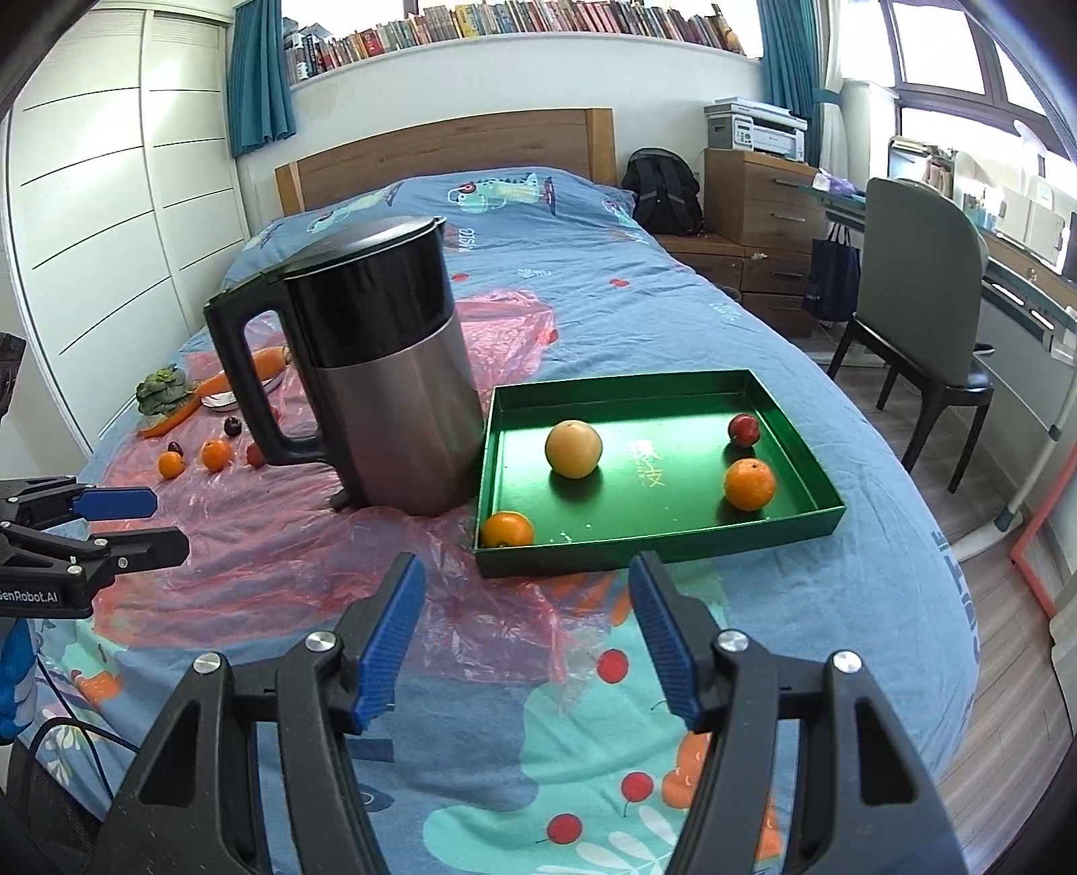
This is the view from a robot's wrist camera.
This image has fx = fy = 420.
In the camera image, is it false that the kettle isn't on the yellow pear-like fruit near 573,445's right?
no
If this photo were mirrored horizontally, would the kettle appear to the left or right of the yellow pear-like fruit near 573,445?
right
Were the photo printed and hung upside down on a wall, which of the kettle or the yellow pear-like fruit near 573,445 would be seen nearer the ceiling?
the yellow pear-like fruit
